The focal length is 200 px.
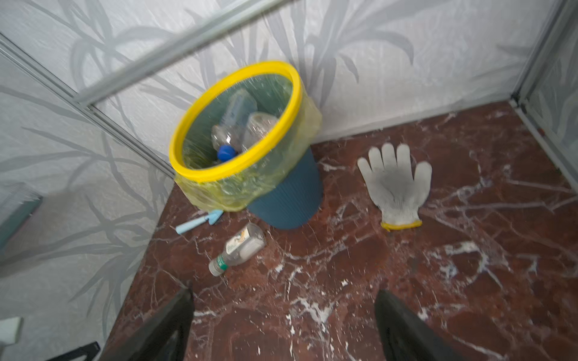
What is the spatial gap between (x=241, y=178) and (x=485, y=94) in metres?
0.644

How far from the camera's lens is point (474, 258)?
363mm

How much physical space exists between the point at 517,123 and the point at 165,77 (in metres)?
0.883

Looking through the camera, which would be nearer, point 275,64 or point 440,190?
point 275,64

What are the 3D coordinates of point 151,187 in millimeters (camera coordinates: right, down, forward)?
(-551, 21, 862)

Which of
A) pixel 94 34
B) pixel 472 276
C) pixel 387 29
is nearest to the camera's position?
pixel 472 276

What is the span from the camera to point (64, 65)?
0.596 m

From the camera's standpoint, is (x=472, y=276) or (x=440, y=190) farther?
(x=440, y=190)

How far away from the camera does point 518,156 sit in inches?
16.39

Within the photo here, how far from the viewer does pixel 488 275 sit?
345 mm

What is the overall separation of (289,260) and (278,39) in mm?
495

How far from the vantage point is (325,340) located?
15.38 inches

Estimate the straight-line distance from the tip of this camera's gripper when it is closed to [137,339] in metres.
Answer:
0.054

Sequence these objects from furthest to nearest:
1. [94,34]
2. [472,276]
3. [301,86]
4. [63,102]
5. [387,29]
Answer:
1. [63,102]
2. [94,34]
3. [387,29]
4. [472,276]
5. [301,86]

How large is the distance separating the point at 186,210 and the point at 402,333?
30.78 inches

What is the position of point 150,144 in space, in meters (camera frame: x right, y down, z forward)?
(-0.540, -0.144, 0.835)

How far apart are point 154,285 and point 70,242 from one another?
280 millimetres

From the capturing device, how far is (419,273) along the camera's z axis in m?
0.384

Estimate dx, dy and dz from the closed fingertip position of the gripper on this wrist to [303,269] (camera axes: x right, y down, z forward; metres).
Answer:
(0.051, 0.141, 0.379)

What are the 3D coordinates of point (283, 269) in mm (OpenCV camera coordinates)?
(3, 200, 493)

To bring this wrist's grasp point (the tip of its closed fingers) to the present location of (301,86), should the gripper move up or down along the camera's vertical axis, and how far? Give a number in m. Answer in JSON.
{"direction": "up", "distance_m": 0.190}

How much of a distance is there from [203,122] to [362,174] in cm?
40.9

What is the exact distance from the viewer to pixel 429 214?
426 millimetres

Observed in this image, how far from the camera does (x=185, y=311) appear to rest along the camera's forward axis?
0.087 m

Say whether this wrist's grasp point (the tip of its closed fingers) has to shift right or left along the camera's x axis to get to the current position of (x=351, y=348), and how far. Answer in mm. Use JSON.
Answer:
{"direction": "right", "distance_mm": 128}

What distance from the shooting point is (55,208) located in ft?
1.963

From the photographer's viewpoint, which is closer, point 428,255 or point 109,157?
point 428,255
